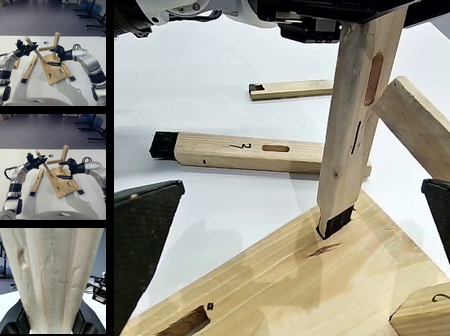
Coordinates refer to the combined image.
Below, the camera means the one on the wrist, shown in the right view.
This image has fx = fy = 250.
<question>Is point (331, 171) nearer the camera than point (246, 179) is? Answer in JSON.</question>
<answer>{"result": true}</answer>
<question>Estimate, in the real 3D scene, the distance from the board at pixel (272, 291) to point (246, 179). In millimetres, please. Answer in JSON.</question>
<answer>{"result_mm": 130}</answer>
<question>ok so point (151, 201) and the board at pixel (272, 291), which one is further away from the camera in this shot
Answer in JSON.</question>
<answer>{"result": "board at pixel (272, 291)"}</answer>
